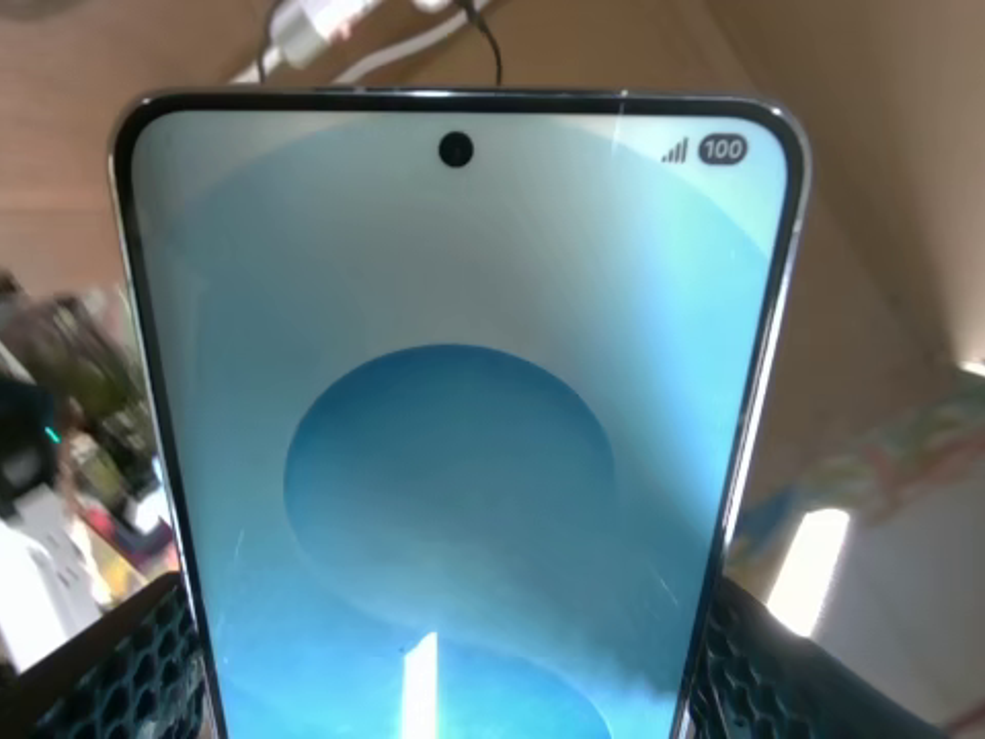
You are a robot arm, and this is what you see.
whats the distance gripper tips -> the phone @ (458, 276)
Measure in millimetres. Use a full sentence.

The straight-line distance between the gripper tips and the phone @ (458, 276) is 50 mm.

